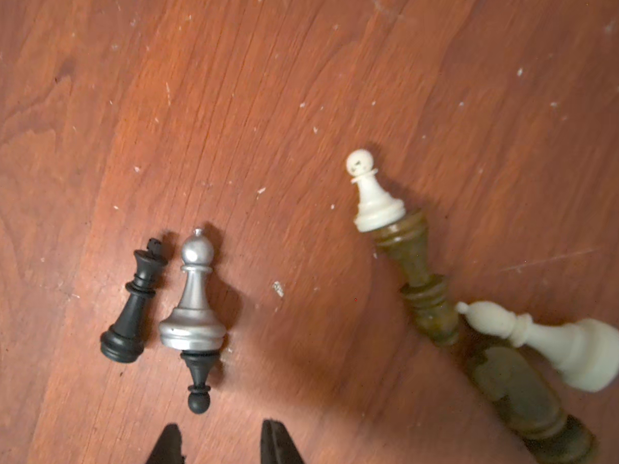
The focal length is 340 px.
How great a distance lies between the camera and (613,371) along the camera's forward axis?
0.378ft

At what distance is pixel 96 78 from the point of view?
13.0cm

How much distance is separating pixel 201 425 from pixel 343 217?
97 mm

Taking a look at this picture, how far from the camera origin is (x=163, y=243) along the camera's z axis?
13.1 cm

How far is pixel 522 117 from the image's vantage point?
0.421ft

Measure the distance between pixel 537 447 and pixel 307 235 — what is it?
0.092 metres

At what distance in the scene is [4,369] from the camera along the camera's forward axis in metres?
0.135

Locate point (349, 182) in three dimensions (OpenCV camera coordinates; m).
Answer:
(0.012, -0.016, 0.130)

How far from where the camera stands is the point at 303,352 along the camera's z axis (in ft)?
0.431

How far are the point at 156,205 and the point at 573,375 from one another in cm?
14.6

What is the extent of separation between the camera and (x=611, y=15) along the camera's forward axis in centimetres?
12.7

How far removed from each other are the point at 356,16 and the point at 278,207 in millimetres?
66

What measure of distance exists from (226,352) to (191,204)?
0.057 metres

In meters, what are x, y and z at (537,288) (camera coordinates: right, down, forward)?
(0.070, 0.017, 0.130)

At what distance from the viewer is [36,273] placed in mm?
133

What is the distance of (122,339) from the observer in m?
0.122

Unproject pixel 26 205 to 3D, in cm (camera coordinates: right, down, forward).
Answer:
(-12.9, -1.2, 13.3)
